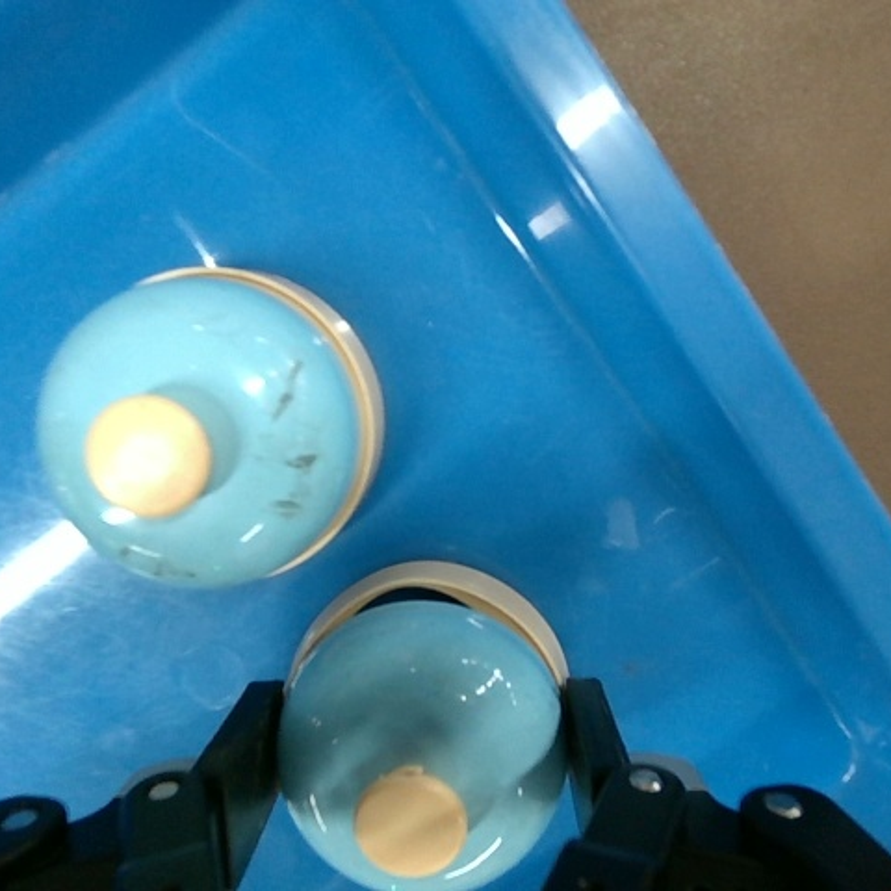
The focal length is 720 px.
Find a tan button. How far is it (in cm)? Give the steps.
Pixel: (145, 444)
Edge pixels: (86, 456), (210, 456)
Size in pixels = 210 - 86 = 124 px
True size ≈ 1.9 cm
Distance from the camera = focal length * true size / size in pixels = 720 * 1.9 / 124 = 11.0 cm
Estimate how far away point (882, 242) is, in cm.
15.0
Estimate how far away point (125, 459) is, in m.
0.112
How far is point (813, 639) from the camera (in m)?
0.151
